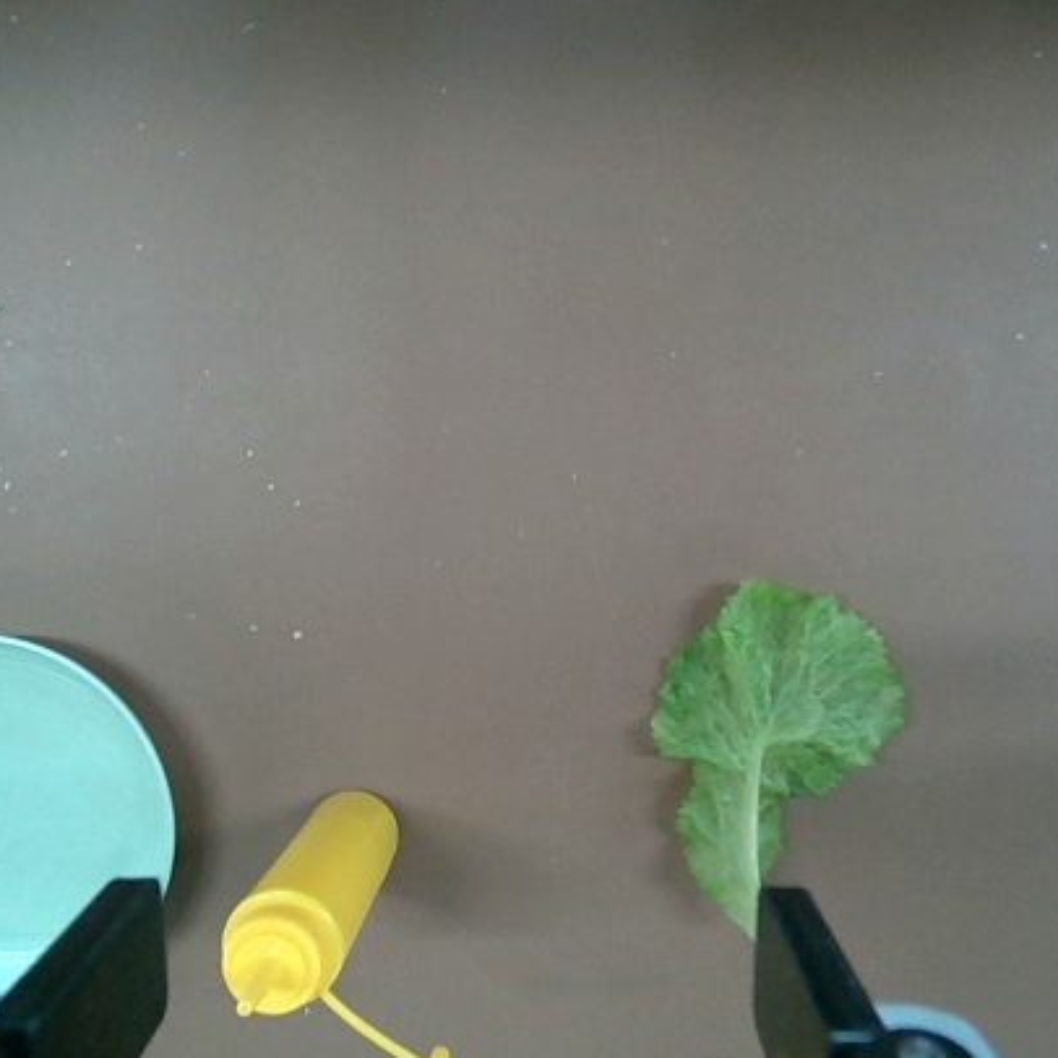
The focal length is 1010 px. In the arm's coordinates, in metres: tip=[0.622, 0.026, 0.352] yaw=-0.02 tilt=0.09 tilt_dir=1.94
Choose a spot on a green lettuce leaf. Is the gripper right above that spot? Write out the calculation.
Green lettuce leaf: at (780, 699)
Where the gripper would land: (531, 632)
Gap right in the image ≈ 0.123 m
Gap up in the image ≈ -0.033 m
Image right, in the arm's axes = (cos(yaw), sin(yaw)) = (cos(-0.02), sin(-0.02)) = (1.000, -0.020)
Image up, in the arm's axes = (-sin(yaw), cos(yaw)) = (0.020, 1.000)
Move = gap right * image right + gap up * image up = 0.123 * (1.000, -0.020) + (-0.033) * (0.020, 1.000) = (0.122, -0.035) m
Goal = tip + move = (0.622, 0.026) + (0.122, -0.035) = (0.744, -0.009) m
Length of the move = sqrt(0.122^2 + (-0.035)^2) = 0.127 m
Lined up (within 0.02 m)? 0.127 >= 0.02, so no
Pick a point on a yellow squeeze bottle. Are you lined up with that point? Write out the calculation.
Yellow squeeze bottle: at (287, 939)
Where the gripper would land: (531, 632)
Gap right in the image ≈ -0.090 m
Gap up in the image ≈ -0.096 m
Image right, in the arm's axes = (cos(yaw), sin(yaw)) = (cos(-0.02), sin(-0.02)) = (1.000, -0.020)
Image up, in the arm's axes = (-sin(yaw), cos(yaw)) = (0.020, 1.000)
Move = gap right * image right + gap up * image up = -0.090 * (1.000, -0.020) + (-0.096) * (0.020, 1.000) = (-0.092, -0.094) m
Goal = tip + move = (0.622, 0.026) + (-0.092, -0.094) = (0.530, -0.068) m
Length of the move = sqrt((-0.092)^2 + (-0.094)^2) = 0.132 m
Lined up (within 0.02 m)? 0.132 >= 0.02, so no
